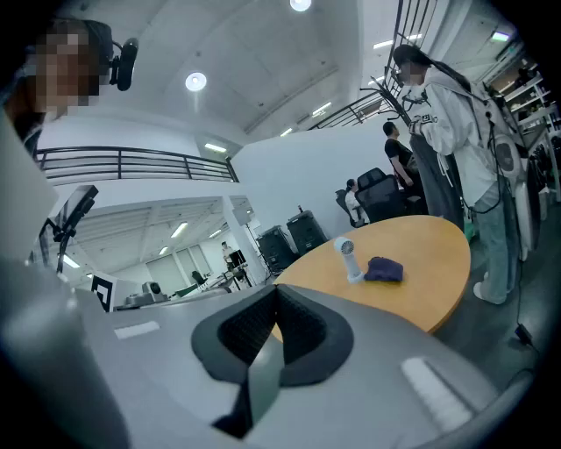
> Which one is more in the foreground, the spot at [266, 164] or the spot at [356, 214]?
Of the spot at [266, 164] and the spot at [356, 214], the shallower in depth is the spot at [356, 214].
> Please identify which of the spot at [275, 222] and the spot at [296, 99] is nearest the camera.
Out of the spot at [275, 222] and the spot at [296, 99], closest to the camera is the spot at [275, 222].
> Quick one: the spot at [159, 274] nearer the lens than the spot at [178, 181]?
no
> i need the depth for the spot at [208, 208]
The range from the camera to the spot at [208, 208] is 321cm.
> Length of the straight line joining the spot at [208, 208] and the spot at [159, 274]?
The estimated distance from the spot at [159, 274] to the spot at [208, 208] is 369cm.
